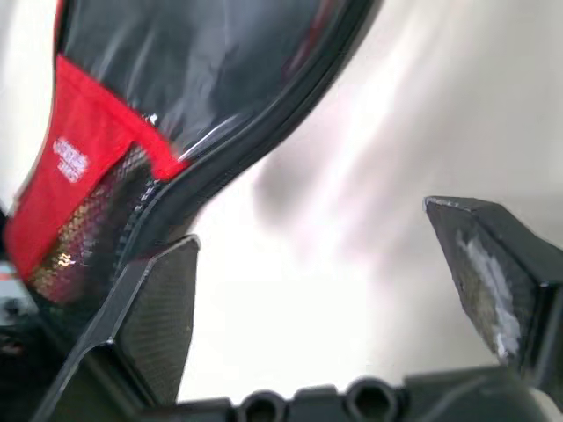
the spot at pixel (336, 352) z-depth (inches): 5
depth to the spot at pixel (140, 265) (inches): 3
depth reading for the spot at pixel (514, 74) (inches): 4
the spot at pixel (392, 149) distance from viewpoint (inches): 5
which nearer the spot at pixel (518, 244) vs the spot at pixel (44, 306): spot at pixel (518, 244)
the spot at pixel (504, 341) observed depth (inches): 3
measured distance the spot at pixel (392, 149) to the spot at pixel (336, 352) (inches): 3
